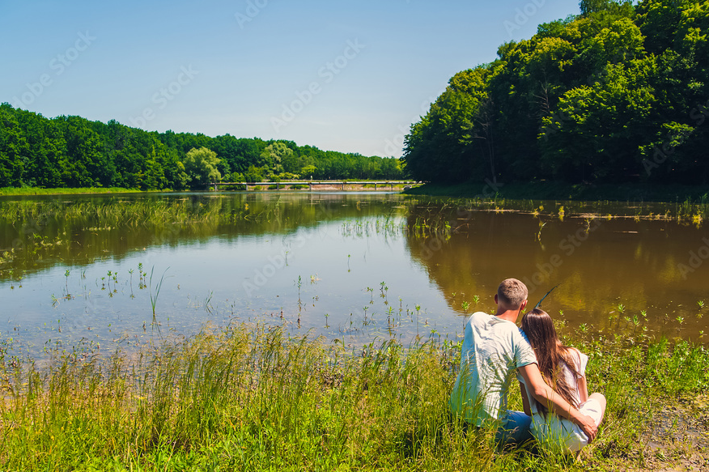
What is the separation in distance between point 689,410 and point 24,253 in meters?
16.1

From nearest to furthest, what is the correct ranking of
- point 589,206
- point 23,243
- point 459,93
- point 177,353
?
point 177,353
point 23,243
point 589,206
point 459,93

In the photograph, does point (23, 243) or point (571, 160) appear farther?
point (571, 160)

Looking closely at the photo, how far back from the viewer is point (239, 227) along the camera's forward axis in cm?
2282

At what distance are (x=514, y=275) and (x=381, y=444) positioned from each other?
8.16 m

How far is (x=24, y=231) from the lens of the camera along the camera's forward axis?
19942 mm

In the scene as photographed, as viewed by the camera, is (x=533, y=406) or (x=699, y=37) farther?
(x=699, y=37)

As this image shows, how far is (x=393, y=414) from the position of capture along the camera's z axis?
3864mm

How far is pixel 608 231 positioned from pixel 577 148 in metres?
22.4

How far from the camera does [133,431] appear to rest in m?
3.67

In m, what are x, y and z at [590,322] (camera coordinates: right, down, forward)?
(3.63, 1.33, 7.39)

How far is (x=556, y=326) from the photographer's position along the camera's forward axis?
6960mm

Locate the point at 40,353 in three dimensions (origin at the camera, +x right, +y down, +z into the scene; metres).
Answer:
(-3.98, 1.49, 6.24)

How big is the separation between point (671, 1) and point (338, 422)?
43.2m

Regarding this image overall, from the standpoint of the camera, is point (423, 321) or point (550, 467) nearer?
point (550, 467)

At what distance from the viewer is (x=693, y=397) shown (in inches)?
178

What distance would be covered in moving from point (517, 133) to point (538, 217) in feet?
92.6

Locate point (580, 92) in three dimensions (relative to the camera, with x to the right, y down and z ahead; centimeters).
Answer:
(1727, -1091, 3714)

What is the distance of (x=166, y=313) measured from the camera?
8327 millimetres

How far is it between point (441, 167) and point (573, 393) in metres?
64.9

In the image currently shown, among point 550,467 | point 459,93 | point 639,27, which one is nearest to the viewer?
point 550,467

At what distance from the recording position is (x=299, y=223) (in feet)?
81.1

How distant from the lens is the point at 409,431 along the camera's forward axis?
11.8 feet
